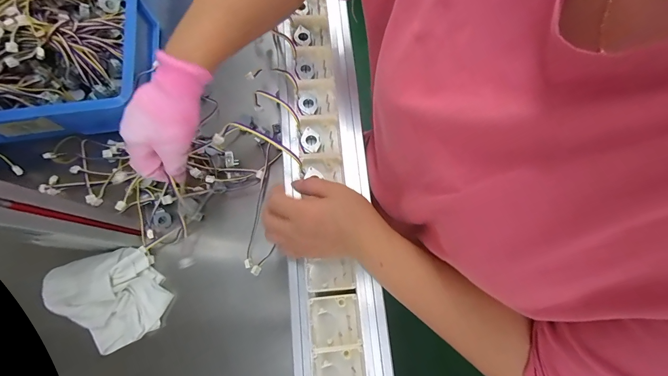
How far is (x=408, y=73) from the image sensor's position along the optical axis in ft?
0.790

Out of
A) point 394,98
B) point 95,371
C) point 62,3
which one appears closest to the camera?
point 394,98

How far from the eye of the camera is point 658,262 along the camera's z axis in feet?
0.464

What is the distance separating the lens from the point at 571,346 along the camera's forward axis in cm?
21.0

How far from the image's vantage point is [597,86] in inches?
6.07

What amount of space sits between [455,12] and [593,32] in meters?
0.076

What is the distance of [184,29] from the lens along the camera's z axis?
1.011ft

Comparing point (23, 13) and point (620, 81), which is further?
point (23, 13)

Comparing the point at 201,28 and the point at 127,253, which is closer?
the point at 201,28

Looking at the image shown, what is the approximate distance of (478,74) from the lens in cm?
19.8

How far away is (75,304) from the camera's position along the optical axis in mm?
437

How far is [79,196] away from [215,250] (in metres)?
0.323

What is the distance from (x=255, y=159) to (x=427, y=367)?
182.3 centimetres

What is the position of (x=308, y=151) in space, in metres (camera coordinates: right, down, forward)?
(-0.030, -0.044, 0.376)

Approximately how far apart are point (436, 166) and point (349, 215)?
98 millimetres

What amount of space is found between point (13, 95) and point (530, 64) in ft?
2.226

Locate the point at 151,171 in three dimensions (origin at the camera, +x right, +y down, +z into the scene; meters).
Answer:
(-0.194, -0.017, 0.334)

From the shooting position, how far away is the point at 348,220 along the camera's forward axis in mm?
295

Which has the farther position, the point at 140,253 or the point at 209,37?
the point at 140,253

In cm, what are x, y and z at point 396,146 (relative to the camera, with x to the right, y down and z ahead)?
(5.7, -3.8, 28.9)

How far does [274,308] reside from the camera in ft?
2.509

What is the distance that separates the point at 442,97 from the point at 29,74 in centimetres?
62.8

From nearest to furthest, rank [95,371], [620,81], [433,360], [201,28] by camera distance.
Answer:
[620,81] → [201,28] → [95,371] → [433,360]
